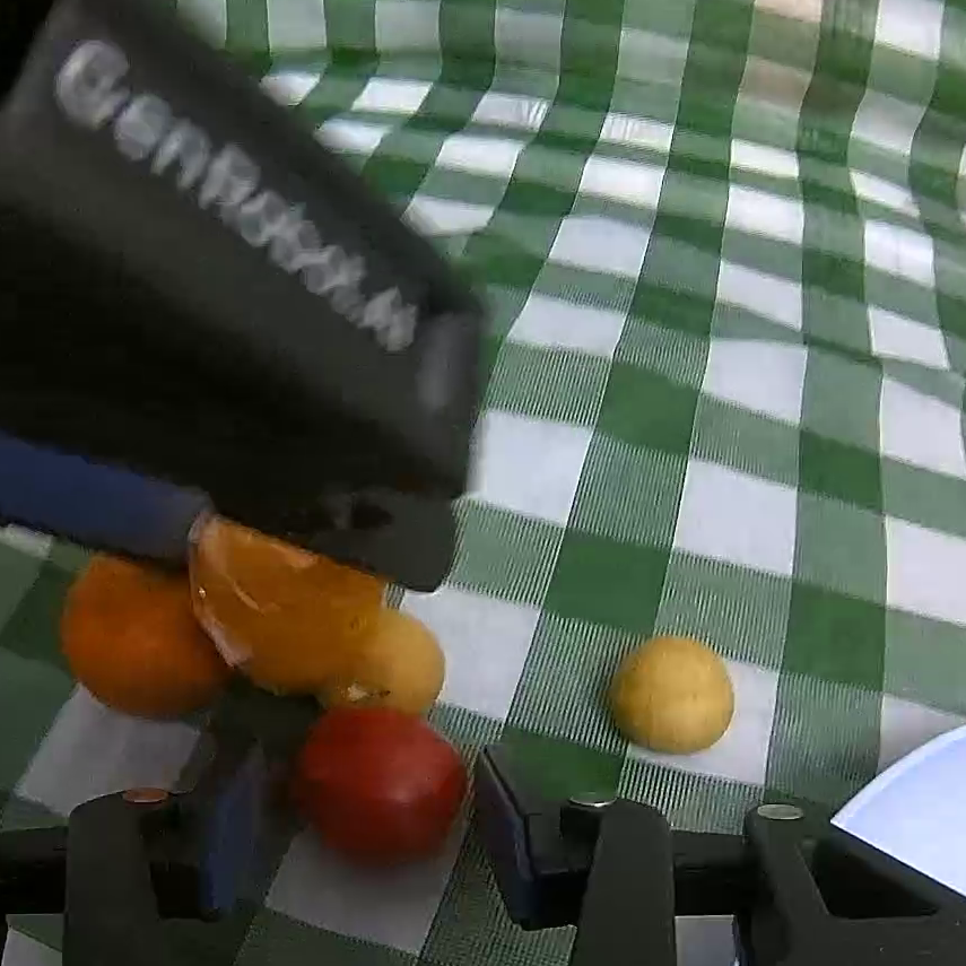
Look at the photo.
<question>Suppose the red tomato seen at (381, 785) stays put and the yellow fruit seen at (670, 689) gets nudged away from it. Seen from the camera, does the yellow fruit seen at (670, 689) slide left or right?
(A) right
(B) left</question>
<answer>A</answer>
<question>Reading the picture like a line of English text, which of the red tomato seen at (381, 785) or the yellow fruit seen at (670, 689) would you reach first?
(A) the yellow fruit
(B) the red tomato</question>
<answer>B</answer>
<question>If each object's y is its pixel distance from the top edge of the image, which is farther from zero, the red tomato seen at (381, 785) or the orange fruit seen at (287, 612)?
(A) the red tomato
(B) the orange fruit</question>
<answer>A</answer>
